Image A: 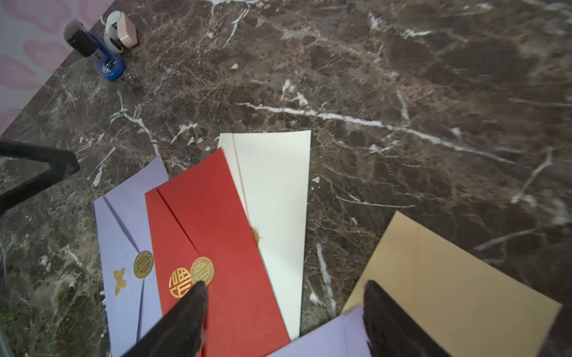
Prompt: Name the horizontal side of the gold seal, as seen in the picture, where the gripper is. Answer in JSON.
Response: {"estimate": "right"}

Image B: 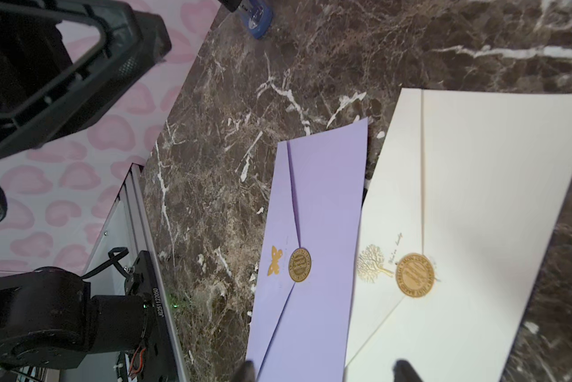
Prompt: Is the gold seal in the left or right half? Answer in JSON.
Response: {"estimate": "right"}

